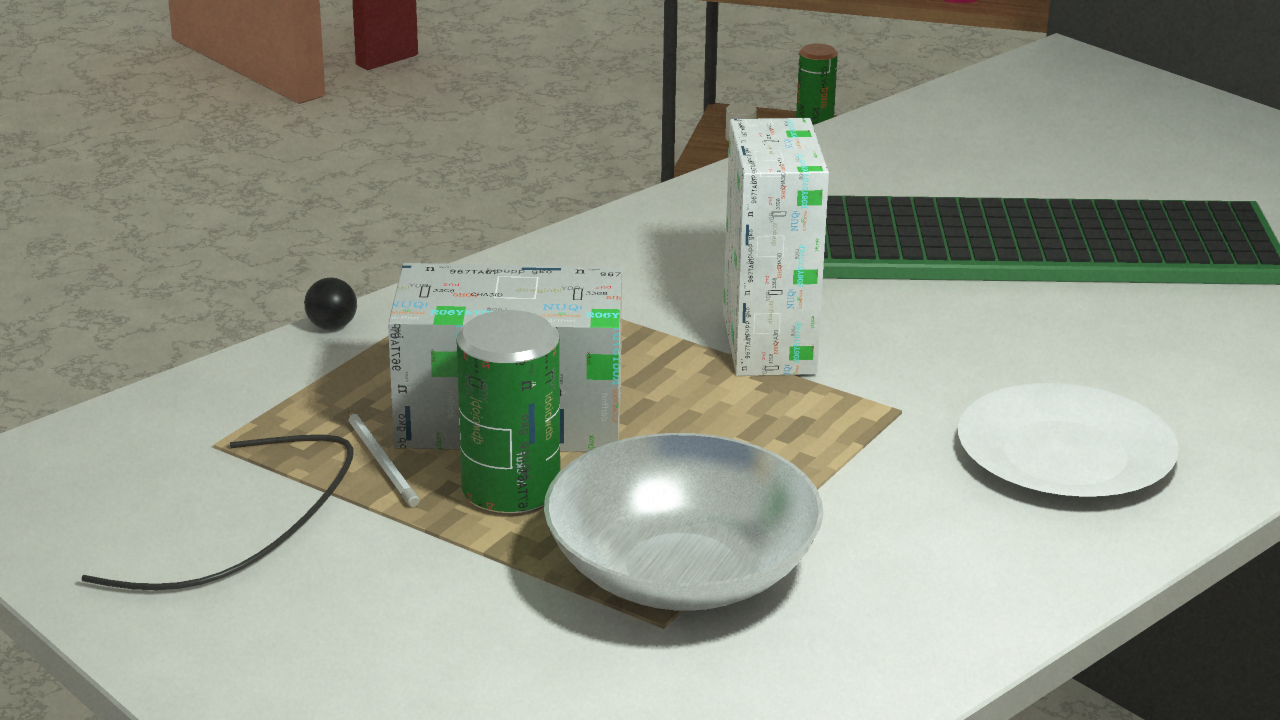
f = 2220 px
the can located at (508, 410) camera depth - 1.42 metres
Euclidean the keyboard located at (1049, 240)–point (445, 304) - 0.55 metres
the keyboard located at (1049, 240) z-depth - 1.80 metres
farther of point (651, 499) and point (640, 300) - Point (640, 300)
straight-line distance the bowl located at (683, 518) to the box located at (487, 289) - 0.22 metres
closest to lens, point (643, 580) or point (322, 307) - Point (643, 580)
